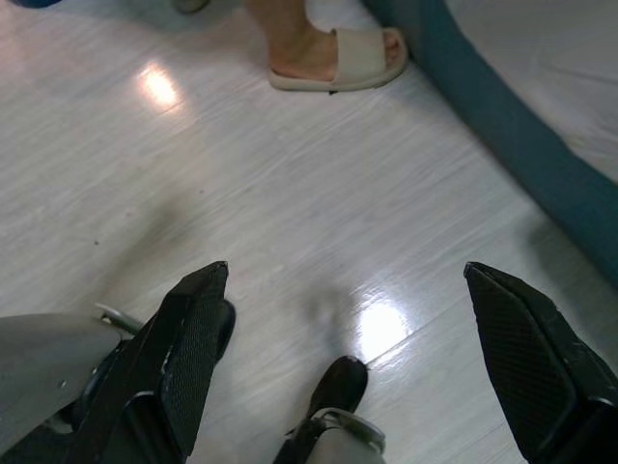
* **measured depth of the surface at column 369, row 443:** 31 centimeters
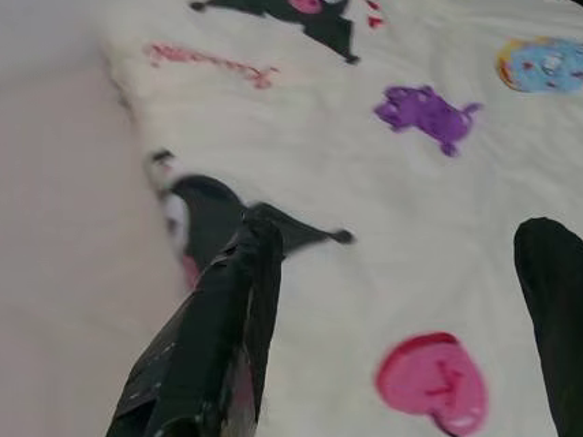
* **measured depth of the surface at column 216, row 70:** 62 centimeters
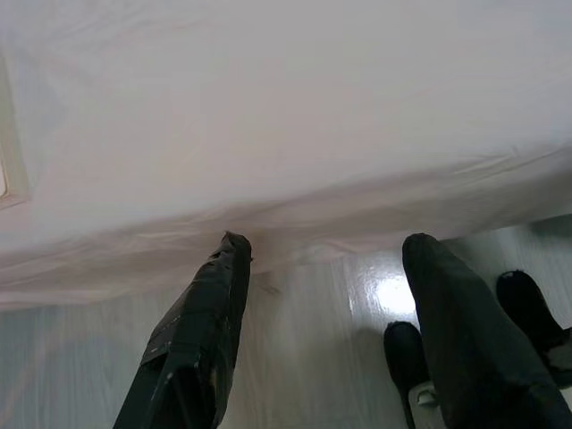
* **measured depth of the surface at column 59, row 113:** 26 centimeters
